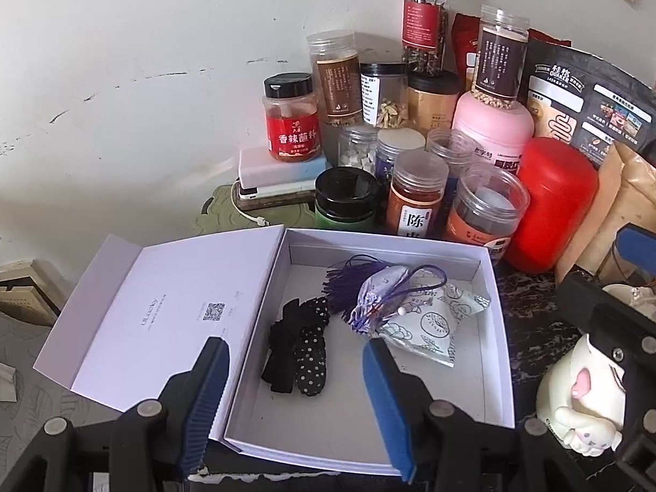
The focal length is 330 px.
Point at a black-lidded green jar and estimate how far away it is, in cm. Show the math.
Location: (344, 189)
Edge pixels: (315, 197), (377, 200)
Apparent size = sqrt((377 - 315)^2 + (200 - 197)^2) = 62 px
True size: about 6.9 cm
Depth = focal length * true size / apparent size = 330 * 6.9 / 62 = 36.7 cm
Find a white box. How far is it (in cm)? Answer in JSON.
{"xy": [131, 326], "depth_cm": 33.3}
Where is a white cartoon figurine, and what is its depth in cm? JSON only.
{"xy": [567, 390], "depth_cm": 19.0}
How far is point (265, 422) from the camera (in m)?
0.273
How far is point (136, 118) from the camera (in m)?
0.414
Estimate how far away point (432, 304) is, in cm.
28.7
